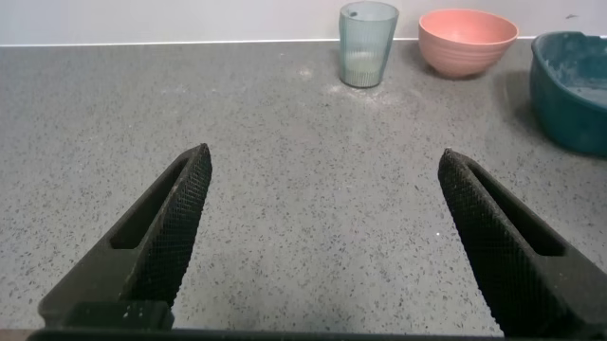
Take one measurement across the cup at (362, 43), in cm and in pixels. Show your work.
True size: about 7.6 cm
Edges: (340, 39), (390, 49)
Size in pixels = sqrt((390 - 340)^2 + (49 - 39)^2) = 51 px
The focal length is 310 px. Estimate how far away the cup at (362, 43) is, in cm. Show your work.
Distance from the camera = focal length * true size / size in pixels = 310 * 7.6 / 51 = 46.2 cm
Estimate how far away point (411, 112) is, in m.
0.445
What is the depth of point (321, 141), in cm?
40.4
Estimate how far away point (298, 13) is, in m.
0.601
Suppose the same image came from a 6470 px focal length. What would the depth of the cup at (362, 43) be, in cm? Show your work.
Distance from the camera = focal length * true size / size in pixels = 6470 * 7.6 / 51 = 964.2 cm
